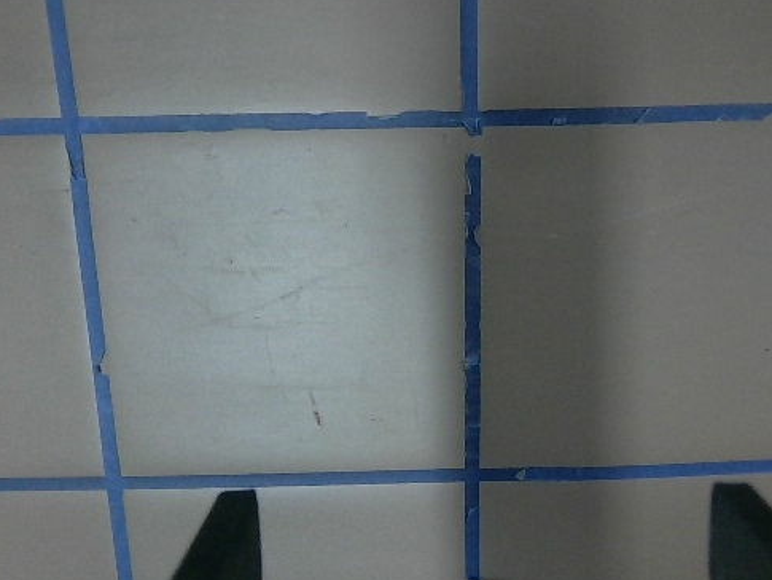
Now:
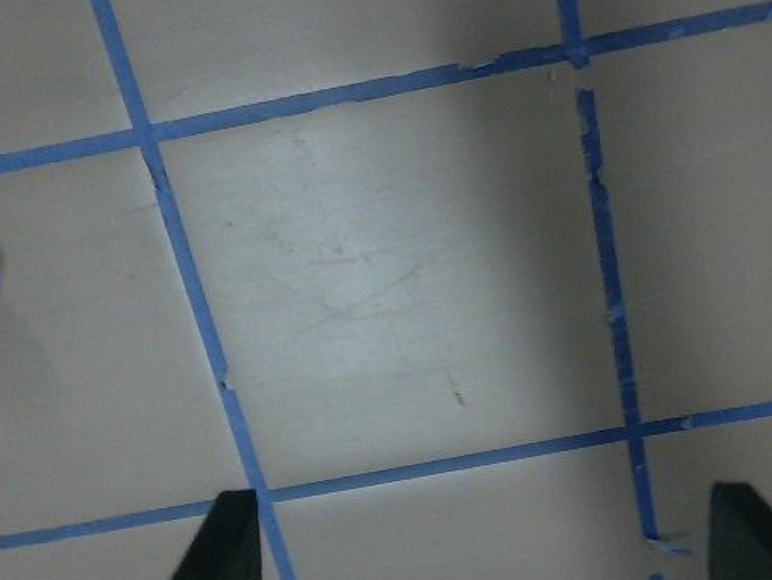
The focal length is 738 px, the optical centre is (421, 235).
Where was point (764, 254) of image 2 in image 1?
[608, 330]
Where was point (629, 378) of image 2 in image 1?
[475, 424]
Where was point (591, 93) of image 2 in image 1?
[478, 159]
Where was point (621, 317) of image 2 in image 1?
[476, 366]
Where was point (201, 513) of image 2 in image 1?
[53, 490]
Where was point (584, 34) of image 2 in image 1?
[481, 106]
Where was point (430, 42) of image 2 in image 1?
[343, 91]
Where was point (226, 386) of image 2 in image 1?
[101, 370]
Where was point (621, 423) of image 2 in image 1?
[461, 464]
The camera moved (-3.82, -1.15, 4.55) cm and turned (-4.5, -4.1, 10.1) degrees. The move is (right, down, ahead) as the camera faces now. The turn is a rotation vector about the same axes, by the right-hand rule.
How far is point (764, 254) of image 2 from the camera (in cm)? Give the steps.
In image 1: (608, 330)
Lens distortion: small
With the camera's turn undone = (608, 330) rotated by (4.5, 4.1, -10.1) degrees = (673, 234)
Shift in x = 673 - 764 = -91 px
Pixels from centre = 673 - 421 = 252 px
Depth = (focal length × move right - pixels from centre × move ahead) / shift = (738 × (-3.82) - 252 × 4.55) / (-91) = (-2819.16 - 1146.6) / (-91) = -3965.76 / (-91) = 43.6 cm
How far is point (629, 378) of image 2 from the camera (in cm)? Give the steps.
In image 1: (475, 424)
Lens distortion: small
With the camera's turn undone = (475, 424) rotated by (4.5, 4.1, -10.1) degrees = (554, 348)
Shift in x = 554 - 629 = -75 px
Pixels from centre = 554 - 421 = 133 px
Depth = (focal length × move right - pixels from centre × move ahead) / shift = (738 × (-3.82) - 133 × 4.55) / (-75) = (-2819.16 - 605.15) / (-75) = -3424.31 / (-75) = 45.7 cm
